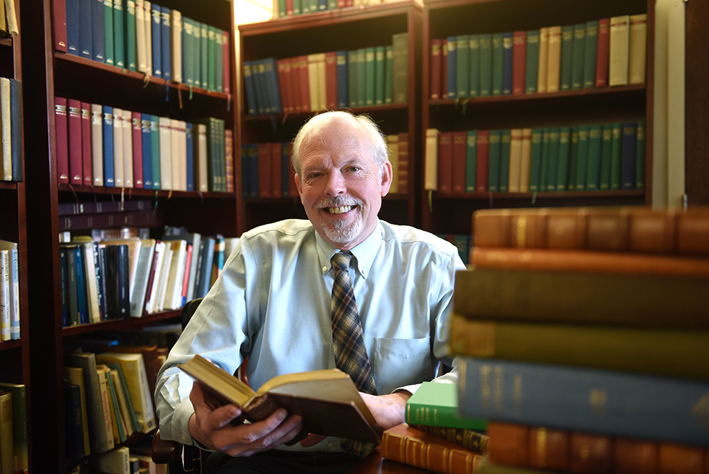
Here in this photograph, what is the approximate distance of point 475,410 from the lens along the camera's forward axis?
54 cm

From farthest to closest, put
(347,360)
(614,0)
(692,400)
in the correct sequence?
(614,0), (347,360), (692,400)

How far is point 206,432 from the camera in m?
1.02

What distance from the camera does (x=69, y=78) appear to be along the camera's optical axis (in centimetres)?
208

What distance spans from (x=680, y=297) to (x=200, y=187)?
2.21 metres

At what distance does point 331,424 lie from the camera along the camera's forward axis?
890mm

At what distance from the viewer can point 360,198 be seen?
1.49 metres

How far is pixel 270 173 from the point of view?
2822 mm

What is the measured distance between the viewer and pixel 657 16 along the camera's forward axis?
2.36 meters

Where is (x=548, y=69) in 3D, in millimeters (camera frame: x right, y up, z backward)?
(861, 742, -2322)

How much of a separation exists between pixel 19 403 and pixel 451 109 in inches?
85.5

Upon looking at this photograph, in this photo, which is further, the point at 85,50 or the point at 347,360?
the point at 85,50

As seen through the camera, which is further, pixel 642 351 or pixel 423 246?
pixel 423 246

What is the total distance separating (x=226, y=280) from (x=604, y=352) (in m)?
1.09

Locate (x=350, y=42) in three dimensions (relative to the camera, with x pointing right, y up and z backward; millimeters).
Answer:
(-19, 1055, -2846)

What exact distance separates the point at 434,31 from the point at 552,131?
77cm

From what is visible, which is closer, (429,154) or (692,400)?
(692,400)

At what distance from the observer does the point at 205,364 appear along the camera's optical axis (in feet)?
2.99

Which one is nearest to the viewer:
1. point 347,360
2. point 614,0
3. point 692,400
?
point 692,400

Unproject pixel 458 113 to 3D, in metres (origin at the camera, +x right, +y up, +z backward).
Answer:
(0.54, 0.64, -2.72)

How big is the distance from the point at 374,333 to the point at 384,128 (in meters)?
1.75

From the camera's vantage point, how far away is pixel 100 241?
211 centimetres

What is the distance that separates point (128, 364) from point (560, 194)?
6.37 feet
